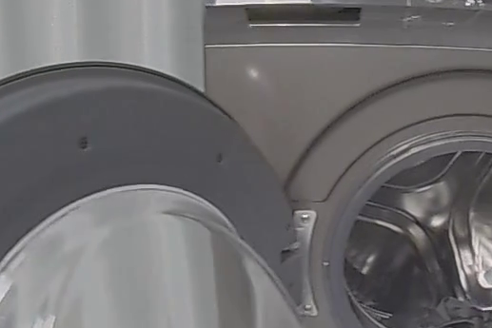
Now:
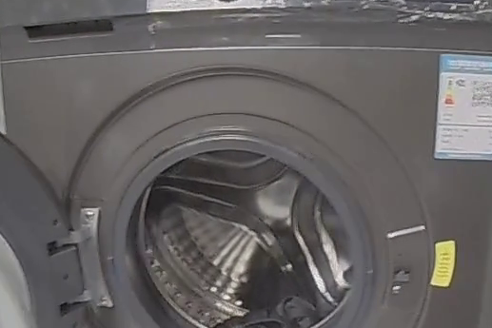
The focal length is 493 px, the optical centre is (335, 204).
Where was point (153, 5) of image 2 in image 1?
out of view
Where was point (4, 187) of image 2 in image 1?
[251, 187]
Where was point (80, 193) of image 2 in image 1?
[298, 194]
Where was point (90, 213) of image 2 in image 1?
[306, 216]
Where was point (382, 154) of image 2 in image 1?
out of view
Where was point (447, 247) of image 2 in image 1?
out of view
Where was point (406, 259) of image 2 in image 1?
out of view
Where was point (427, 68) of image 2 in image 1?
out of view
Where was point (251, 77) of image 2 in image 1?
out of view
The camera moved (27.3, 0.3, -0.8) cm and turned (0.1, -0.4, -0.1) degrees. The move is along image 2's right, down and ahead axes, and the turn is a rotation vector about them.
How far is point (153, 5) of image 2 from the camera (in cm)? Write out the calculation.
Match in image 1: out of view, so can't triangulate
Estimated depth: about 48.5 cm
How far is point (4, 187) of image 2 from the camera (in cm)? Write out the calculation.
Match in image 1: (251, 187)
Lens distortion: too large to triangulate
Estimated depth: about 45.9 cm
